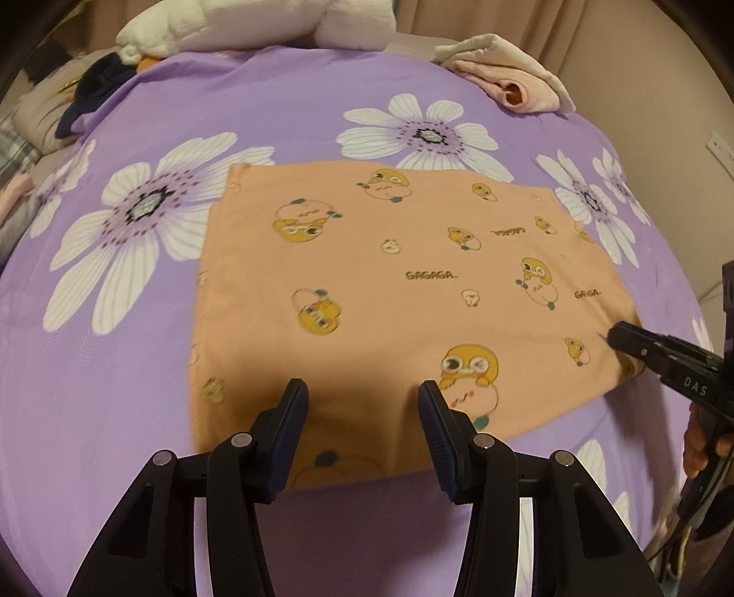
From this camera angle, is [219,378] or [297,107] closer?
[219,378]

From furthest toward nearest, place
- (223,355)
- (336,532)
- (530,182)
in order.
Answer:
(530,182) → (223,355) → (336,532)

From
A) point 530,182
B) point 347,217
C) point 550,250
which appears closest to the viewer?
point 347,217

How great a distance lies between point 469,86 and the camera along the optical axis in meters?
0.380

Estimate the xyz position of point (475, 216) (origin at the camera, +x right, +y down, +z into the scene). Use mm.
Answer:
(93, -84, 218)

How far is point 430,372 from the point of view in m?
0.137

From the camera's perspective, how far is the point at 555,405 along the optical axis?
0.463 ft

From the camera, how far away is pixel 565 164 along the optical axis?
14.28 inches

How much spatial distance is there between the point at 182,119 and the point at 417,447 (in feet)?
1.522

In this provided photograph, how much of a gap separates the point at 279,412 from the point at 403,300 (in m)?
0.099

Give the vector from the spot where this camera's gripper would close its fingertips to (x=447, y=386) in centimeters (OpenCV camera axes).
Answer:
(4.1, 0.1, 0.4)

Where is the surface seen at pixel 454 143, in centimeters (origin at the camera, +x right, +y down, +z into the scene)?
(11.7, -22.7, 31.2)

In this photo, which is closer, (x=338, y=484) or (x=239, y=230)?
(x=338, y=484)

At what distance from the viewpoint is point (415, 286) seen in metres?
0.171

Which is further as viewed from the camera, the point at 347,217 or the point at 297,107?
the point at 297,107

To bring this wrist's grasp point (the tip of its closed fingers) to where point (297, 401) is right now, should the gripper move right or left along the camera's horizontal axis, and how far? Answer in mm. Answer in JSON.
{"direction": "left", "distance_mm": 26}

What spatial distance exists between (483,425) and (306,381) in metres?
0.091

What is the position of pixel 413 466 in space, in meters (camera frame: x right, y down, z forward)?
(0.021, 0.068, 0.114)

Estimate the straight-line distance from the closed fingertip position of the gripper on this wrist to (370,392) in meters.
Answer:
0.004

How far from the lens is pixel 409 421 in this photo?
0.123m

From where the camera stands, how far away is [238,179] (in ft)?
0.672

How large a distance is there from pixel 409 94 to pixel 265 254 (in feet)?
1.297

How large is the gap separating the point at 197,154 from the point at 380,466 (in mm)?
334

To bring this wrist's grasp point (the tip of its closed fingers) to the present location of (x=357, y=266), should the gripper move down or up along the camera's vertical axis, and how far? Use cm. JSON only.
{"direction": "up", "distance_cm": 6.5}

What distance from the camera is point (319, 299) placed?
0.153 m

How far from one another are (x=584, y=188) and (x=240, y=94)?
582 millimetres

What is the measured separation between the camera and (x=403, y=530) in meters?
0.106
